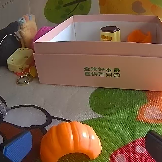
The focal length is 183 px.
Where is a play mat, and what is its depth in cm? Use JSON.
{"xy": [134, 109], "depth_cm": 21.3}
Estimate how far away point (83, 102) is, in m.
0.233
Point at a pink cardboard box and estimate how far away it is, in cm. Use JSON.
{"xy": [104, 70], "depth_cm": 23.9}
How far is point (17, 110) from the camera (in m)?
0.227
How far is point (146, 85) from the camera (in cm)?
23.6
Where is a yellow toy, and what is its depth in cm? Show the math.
Position in the image: (110, 33)
Edge pixels: (100, 33), (120, 33)
Apparent span = 120 − 100 = 20 px
Real span ≈ 4.0 cm
Distance from the camera = focal length × real span / apparent span = 183 × 4.0 / 20 = 36.6 cm
